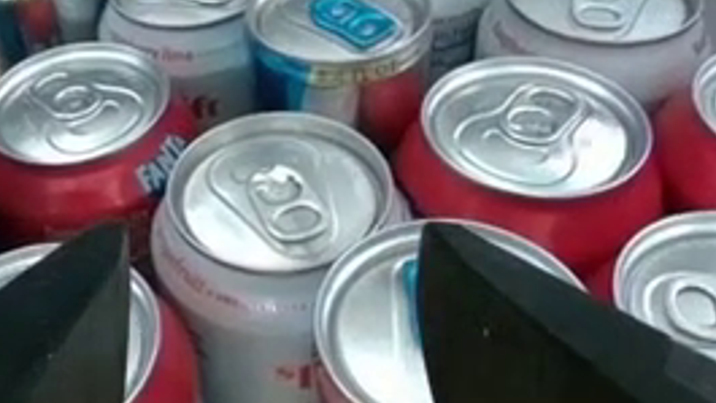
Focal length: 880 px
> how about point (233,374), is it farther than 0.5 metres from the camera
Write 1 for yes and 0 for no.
0
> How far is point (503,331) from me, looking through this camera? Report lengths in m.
0.086
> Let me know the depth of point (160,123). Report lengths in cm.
23.0
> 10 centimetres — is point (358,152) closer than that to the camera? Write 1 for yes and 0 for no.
0
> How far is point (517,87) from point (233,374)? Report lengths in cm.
10.6
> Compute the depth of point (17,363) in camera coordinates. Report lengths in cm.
6.7
